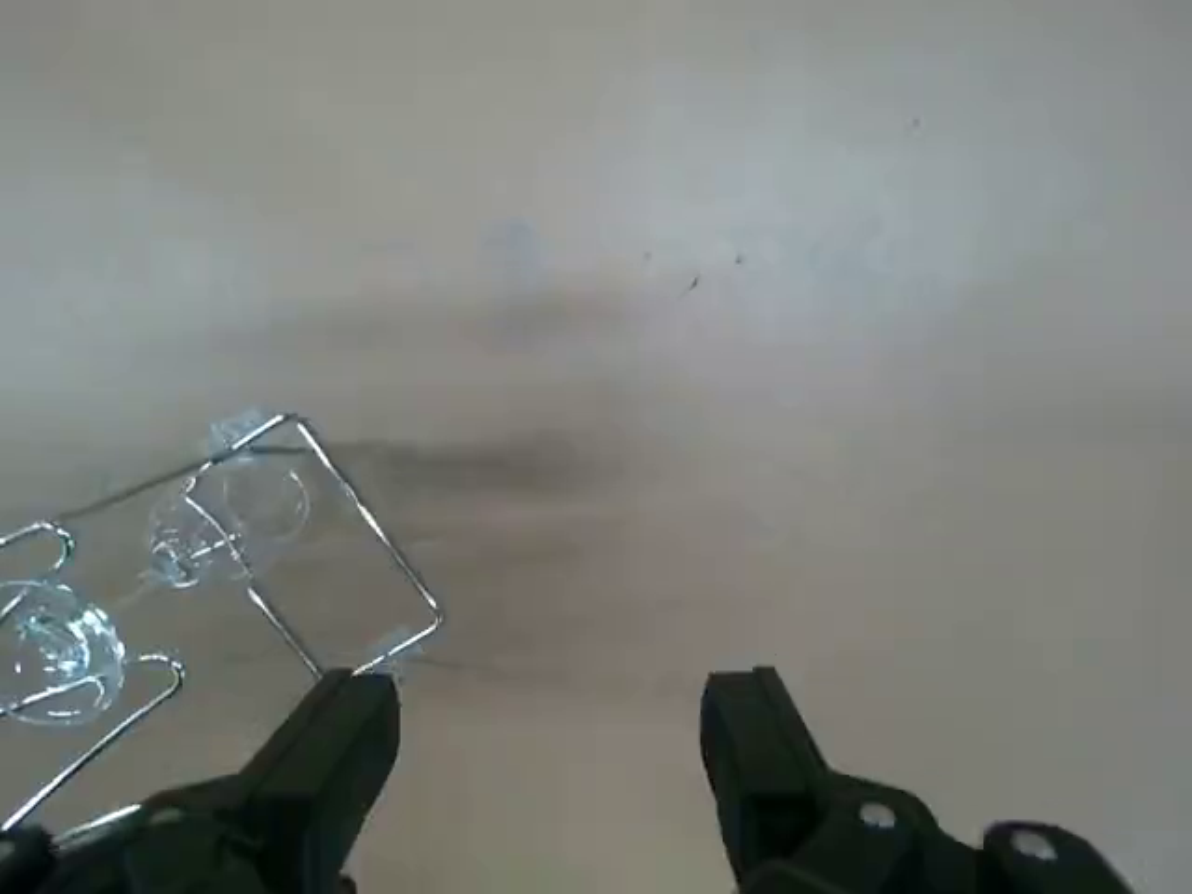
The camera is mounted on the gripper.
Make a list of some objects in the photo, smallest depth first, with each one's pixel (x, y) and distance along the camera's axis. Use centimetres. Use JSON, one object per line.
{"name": "clear plastic suction cup", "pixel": [243, 511], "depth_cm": 54.2}
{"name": "metal wire rack", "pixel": [226, 539], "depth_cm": 54.8}

